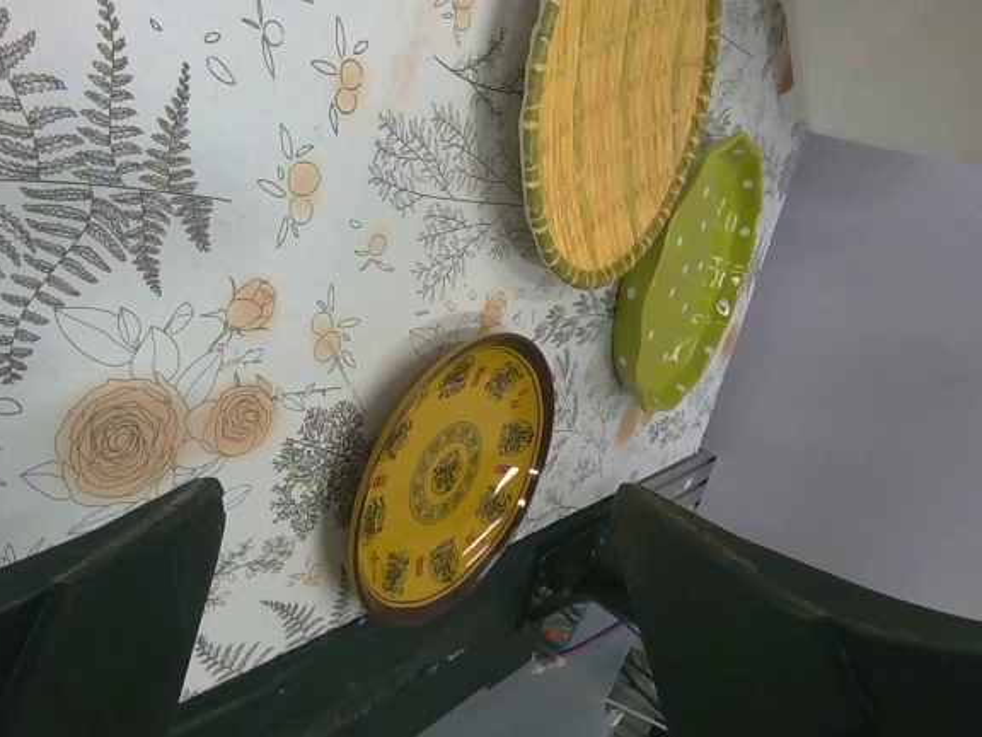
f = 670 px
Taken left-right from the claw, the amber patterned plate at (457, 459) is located 0.7 in to the right.
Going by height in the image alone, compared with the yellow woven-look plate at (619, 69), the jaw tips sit lower.
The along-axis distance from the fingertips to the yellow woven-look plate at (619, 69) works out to 9.8 in.
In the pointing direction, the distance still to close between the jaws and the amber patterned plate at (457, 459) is 4.6 in.
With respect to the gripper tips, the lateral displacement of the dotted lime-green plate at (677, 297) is 7.2 in to the right.
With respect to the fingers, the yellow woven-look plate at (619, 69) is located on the right.
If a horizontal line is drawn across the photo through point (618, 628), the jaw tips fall above it.
